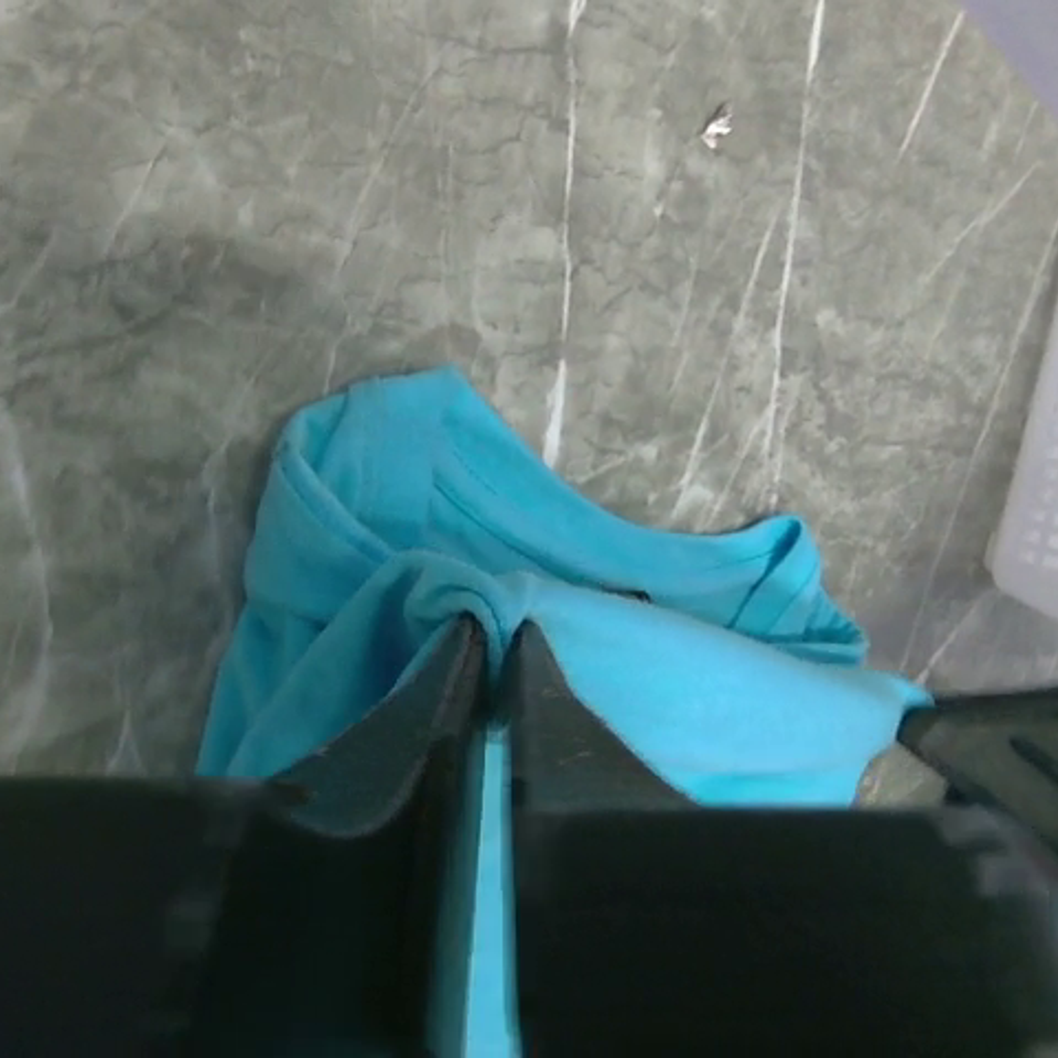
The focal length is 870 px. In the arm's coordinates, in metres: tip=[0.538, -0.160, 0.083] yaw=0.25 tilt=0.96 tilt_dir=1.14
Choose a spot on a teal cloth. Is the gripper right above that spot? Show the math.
Teal cloth: pixel (413, 516)
Where the gripper would land: (414, 605)
Error right in the image ≈ 0.017 m
Error up in the image ≈ 0.012 m
Image right, in the arm's axes = (cos(yaw), sin(yaw)) = (cos(0.25), sin(0.25)) = (0.969, 0.247)
Image up, in the arm's axes = (-sin(yaw), cos(yaw)) = (-0.247, 0.969)
Move = error right · image right + error up · image up = 0.017 · (0.969, 0.247) + 0.012 · (-0.247, 0.969) = (0.014, 0.016) m
Target = tip + move = (0.538, -0.160) + (0.014, 0.016) = (0.552, -0.144) m
Length of the move = √(0.014² + 0.016²) = 0.021 m
Lined up (within 0.02 m)? 0.021 ≥ 0.02, so no
